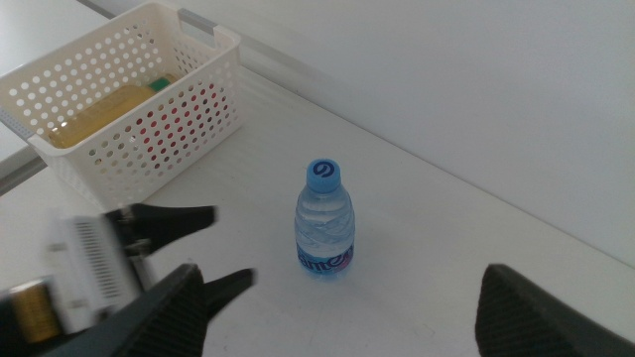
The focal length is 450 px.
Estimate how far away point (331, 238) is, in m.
0.436
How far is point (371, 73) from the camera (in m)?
0.594
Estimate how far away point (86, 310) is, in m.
0.271
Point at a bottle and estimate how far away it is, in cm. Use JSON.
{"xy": [324, 214], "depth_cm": 41.7}
